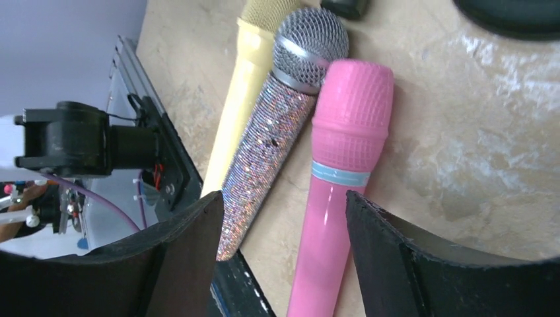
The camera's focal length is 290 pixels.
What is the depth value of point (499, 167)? About 14.0 centimetres
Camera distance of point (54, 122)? About 31.7 centimetres
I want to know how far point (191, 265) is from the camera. About 9.6 centimetres
